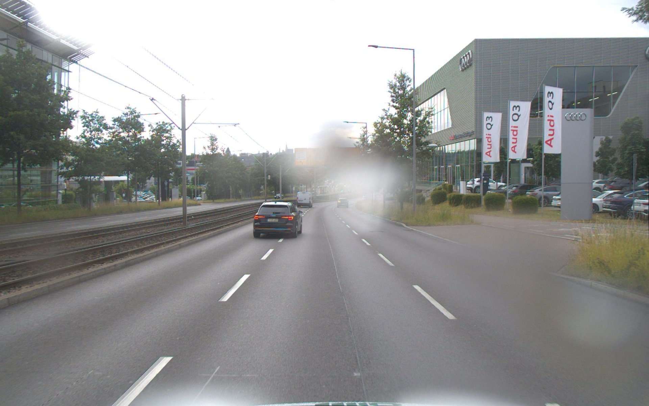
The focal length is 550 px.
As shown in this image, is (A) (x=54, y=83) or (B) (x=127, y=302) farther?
(A) (x=54, y=83)

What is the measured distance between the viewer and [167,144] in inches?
3079

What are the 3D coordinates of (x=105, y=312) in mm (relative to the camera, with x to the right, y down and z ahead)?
(-3077, 1475, 7489)

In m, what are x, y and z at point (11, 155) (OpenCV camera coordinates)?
(-22.86, -3.01, 39.27)

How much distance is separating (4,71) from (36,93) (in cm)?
239

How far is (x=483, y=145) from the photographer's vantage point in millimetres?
46447

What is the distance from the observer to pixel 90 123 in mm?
51949

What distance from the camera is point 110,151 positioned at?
54.5 metres

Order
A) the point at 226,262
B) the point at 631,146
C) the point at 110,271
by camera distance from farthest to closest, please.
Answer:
the point at 631,146 > the point at 226,262 > the point at 110,271

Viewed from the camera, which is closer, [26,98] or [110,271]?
[110,271]

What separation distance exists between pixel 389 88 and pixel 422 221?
1403cm

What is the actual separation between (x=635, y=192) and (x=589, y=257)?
19947 millimetres

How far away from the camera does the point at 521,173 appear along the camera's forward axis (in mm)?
74189

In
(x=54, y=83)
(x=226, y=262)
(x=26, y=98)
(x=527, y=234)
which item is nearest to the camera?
(x=226, y=262)

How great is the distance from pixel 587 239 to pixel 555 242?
4.54 metres

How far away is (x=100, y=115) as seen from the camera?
54.1 meters

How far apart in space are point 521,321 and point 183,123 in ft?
94.4

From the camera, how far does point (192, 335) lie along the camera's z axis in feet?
20.4

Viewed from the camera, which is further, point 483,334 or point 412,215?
point 412,215

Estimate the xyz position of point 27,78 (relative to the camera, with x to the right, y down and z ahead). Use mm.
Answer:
(-21634, -8257, 39041)

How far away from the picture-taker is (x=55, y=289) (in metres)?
9.00

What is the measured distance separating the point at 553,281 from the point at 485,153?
37341mm

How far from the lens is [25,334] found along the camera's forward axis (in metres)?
6.12
